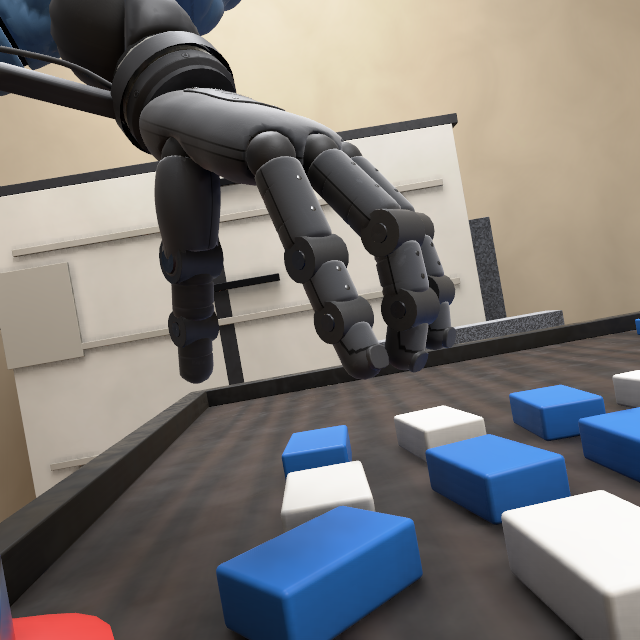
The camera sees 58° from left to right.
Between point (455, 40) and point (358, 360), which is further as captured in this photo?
point (455, 40)

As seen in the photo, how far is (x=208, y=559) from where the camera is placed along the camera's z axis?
0.329m

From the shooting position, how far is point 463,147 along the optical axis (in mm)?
2384

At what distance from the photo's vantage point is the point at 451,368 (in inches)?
38.62

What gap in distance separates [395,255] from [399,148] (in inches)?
63.49

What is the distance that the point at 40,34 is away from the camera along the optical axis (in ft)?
1.645

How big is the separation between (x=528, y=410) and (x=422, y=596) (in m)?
0.262

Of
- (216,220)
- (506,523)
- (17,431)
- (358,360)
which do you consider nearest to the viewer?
(358,360)

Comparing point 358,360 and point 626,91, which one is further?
point 626,91

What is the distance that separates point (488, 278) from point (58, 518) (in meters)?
1.840

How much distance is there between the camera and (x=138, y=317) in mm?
1696

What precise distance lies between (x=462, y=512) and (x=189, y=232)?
0.717ft

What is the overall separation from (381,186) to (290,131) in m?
0.044

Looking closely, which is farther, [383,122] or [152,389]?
[383,122]

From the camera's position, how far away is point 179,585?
301 mm

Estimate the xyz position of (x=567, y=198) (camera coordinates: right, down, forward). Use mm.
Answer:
(1030, -506, 2403)

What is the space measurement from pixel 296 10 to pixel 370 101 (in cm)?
47.5

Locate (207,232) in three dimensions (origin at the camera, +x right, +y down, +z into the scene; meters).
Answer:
(-0.051, -0.040, 0.264)

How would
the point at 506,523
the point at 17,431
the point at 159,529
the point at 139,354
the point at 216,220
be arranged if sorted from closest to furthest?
the point at 506,523, the point at 216,220, the point at 159,529, the point at 139,354, the point at 17,431

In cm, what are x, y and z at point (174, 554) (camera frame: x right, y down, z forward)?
(-8.7, 14.1, 34.6)

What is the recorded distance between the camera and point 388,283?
0.212 metres

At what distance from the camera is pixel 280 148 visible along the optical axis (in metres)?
0.216

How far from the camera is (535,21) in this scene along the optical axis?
7.869ft
